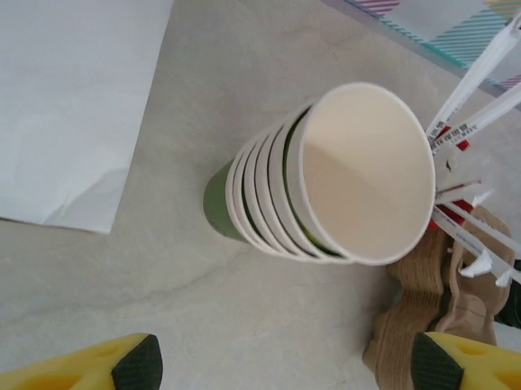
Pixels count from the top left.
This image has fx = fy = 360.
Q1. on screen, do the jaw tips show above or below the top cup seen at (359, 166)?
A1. Below

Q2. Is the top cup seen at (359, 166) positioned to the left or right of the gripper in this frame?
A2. right

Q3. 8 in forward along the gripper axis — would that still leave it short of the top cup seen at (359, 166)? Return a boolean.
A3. False

